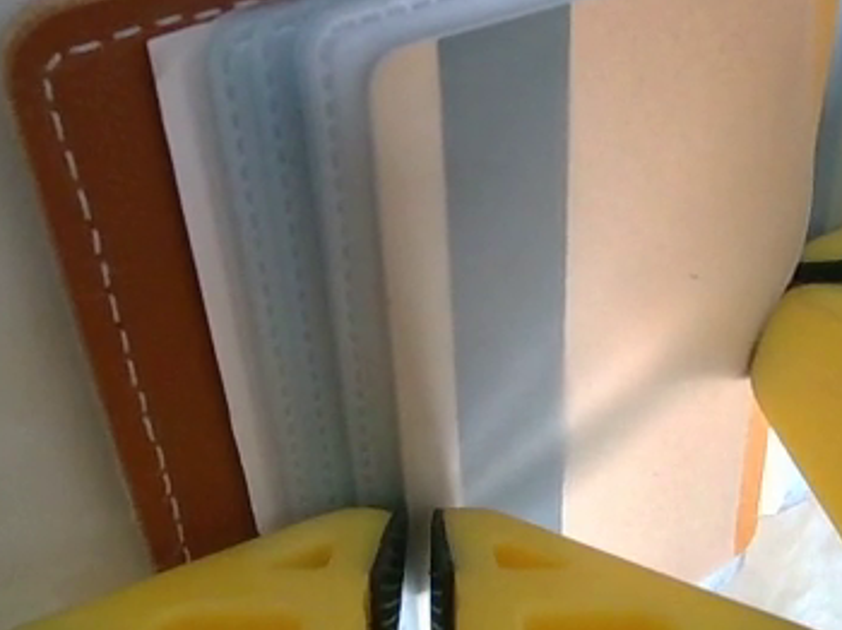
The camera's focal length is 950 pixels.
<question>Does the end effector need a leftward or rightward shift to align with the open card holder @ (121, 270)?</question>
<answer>left</answer>
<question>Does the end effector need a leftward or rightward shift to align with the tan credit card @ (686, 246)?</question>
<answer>right</answer>
